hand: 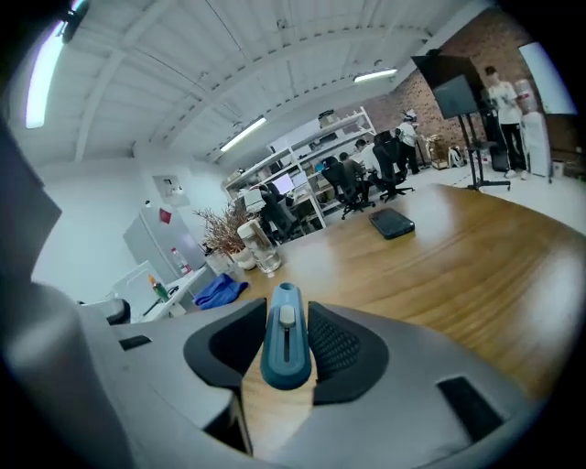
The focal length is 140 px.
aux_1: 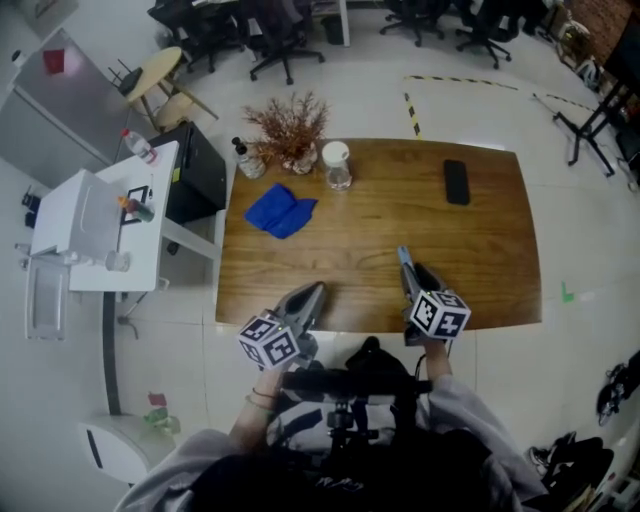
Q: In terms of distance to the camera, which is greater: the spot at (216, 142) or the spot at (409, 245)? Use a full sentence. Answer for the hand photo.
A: For the spot at (216, 142) versus the spot at (409, 245), the deeper object is the spot at (216, 142).
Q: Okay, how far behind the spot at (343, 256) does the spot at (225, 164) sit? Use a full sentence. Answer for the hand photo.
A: The spot at (225, 164) sits deeper in the scene than the spot at (343, 256), by 3.127 meters.
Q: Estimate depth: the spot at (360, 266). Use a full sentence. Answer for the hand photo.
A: By my estimate, the spot at (360, 266) is 0.242 meters from the camera.
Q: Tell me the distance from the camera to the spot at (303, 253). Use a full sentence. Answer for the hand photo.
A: The distance between the lens and the spot at (303, 253) is 0.410 meters.
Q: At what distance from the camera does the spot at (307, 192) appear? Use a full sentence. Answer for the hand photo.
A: The distance from the camera to the spot at (307, 192) is 2.316 meters.
